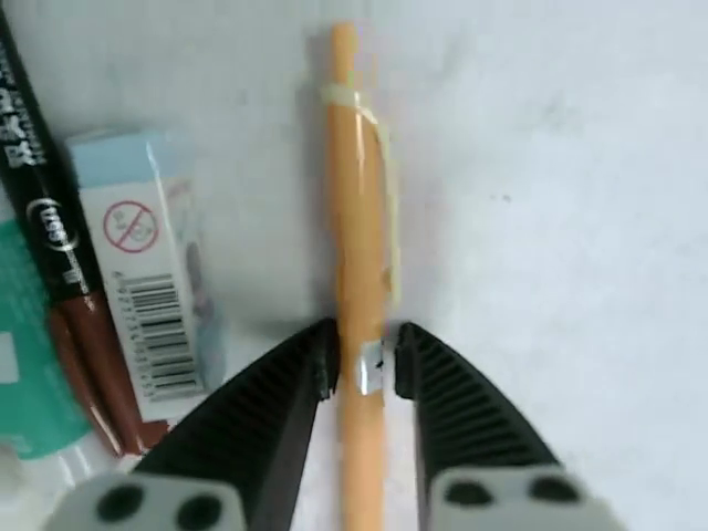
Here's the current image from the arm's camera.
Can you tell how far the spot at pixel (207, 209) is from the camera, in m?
0.13
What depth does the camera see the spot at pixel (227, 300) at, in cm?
14
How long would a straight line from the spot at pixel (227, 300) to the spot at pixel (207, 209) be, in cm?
3
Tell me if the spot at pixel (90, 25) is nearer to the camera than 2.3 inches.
no
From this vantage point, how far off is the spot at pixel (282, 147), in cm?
13
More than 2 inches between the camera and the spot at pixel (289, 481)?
yes
